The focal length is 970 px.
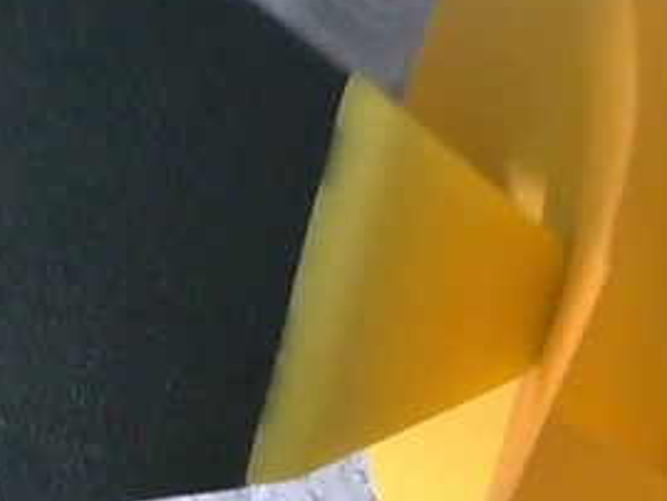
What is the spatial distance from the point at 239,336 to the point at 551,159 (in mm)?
76

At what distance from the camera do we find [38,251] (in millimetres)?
79

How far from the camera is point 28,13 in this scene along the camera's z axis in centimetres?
7.6

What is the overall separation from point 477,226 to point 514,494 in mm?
57

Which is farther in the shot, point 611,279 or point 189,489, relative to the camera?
point 611,279

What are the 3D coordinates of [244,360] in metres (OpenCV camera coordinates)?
(-0.007, 0.009, 0.082)

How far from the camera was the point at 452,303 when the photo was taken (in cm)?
9.3

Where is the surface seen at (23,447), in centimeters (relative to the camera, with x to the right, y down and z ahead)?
(-2.6, 1.7, 8.1)

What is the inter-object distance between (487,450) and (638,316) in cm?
3.3

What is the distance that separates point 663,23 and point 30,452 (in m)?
0.098

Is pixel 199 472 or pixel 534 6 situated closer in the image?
pixel 199 472

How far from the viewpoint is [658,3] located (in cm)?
13.2

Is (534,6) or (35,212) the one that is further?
(534,6)

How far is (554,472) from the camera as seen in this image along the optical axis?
0.131m

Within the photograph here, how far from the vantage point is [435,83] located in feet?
0.533

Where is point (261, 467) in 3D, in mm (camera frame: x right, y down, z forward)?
(-6, 19, 84)

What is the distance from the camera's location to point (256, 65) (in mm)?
78

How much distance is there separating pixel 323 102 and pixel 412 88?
0.294 feet

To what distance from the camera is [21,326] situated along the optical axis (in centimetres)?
8.0

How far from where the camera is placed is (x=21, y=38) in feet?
0.250
